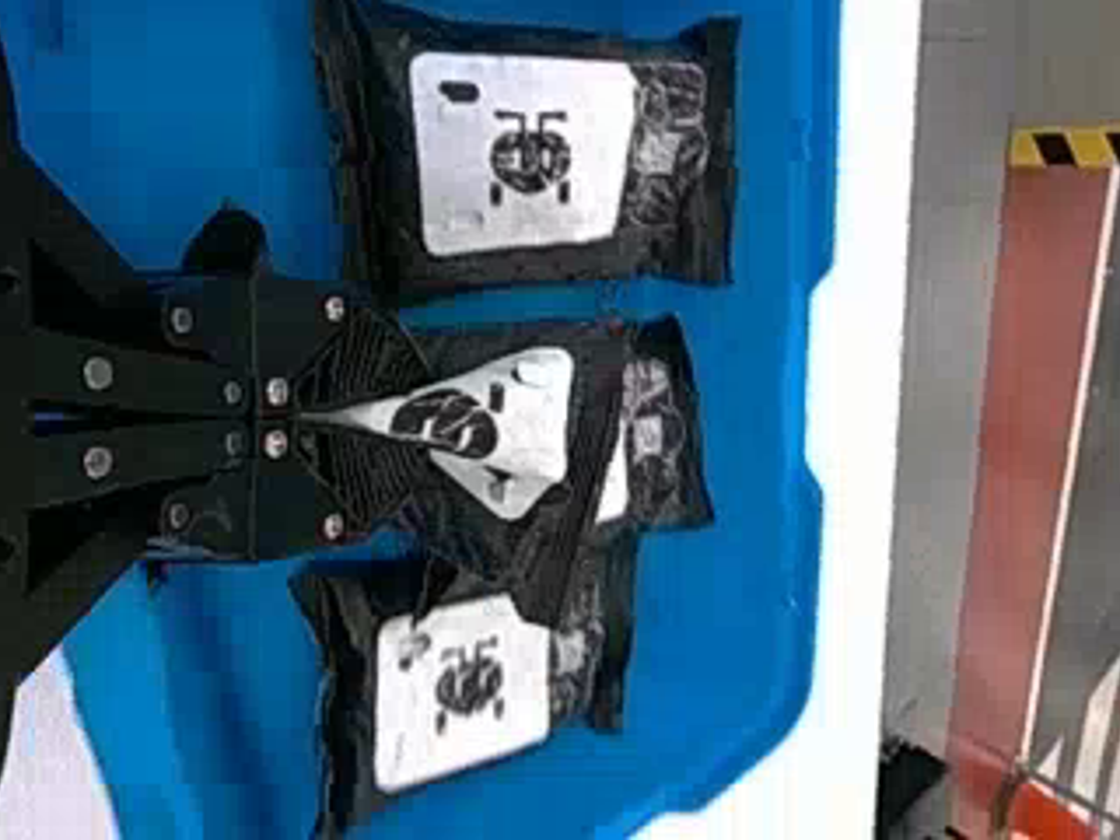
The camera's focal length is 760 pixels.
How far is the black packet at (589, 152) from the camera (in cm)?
24.4
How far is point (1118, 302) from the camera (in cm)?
309.5
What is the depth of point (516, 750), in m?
0.273
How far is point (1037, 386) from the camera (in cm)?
269.0
